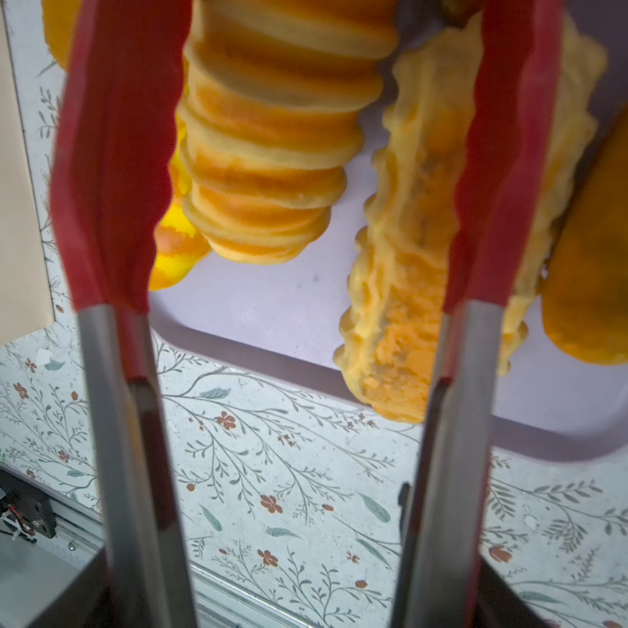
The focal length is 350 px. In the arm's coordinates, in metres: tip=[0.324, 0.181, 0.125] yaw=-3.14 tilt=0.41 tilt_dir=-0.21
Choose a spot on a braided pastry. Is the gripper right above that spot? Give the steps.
Braided pastry: at (404, 261)
Spot straight below the gripper: (346, 373)
Error right in the picture ≈ 0.018 m
Error up in the picture ≈ 0.049 m
Picture right, in the arm's axes = (cos(yaw), sin(yaw)) = (cos(-3.14), sin(-3.14)) = (-1.000, -0.002)
Picture up, in the arm's axes = (-sin(yaw), cos(yaw)) = (0.002, -1.000)
Move = error right * picture right + error up * picture up = 0.018 * (-1.000, -0.002) + 0.049 * (0.002, -1.000) = (-0.018, -0.049) m
Target = tip + move = (0.324, 0.181) + (-0.018, -0.049) = (0.306, 0.132) m
Length of the move = sqrt((-0.018)^2 + (-0.049)^2) = 0.052 m
Lined up (within 0.02 m)? 0.052 >= 0.02, so no
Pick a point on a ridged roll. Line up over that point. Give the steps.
Ridged roll: at (269, 135)
Spot straight below the gripper: (346, 373)
Error right in the picture ≈ -0.026 m
Error up in the picture ≈ 0.087 m
Picture right, in the arm's axes = (cos(yaw), sin(yaw)) = (cos(-3.14), sin(-3.14)) = (-1.000, -0.002)
Picture up, in the arm's axes = (-sin(yaw), cos(yaw)) = (0.002, -1.000)
Move = error right * picture right + error up * picture up = -0.026 * (-1.000, -0.002) + 0.087 * (0.002, -1.000) = (0.026, -0.087) m
Target = tip + move = (0.324, 0.181) + (0.026, -0.087) = (0.350, 0.094) m
Length of the move = sqrt(0.026^2 + (-0.087)^2) = 0.091 m
Lined up already (within 0.02 m)? 0.091 >= 0.02, so no
